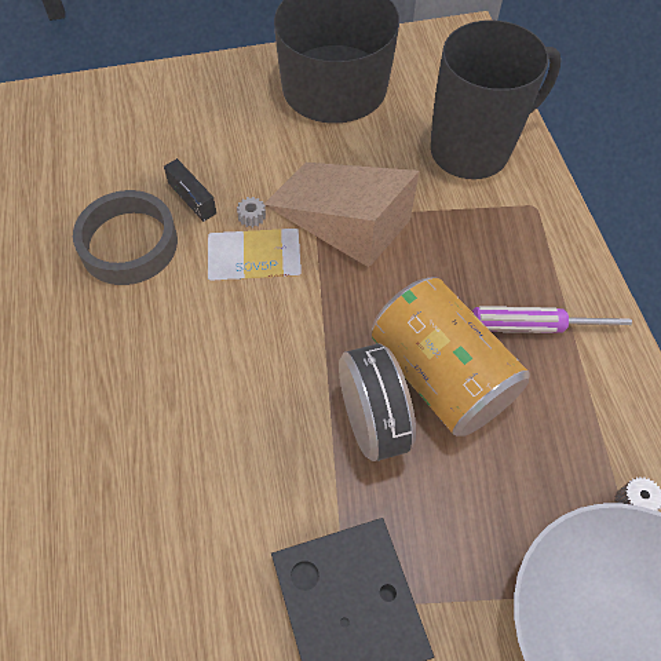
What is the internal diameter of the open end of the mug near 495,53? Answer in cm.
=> 8.8
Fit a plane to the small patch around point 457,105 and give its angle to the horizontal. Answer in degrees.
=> 89
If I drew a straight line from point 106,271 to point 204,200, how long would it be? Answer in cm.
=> 11.3
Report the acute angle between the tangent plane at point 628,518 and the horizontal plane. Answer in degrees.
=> 62
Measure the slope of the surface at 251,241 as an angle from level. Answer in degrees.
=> 0
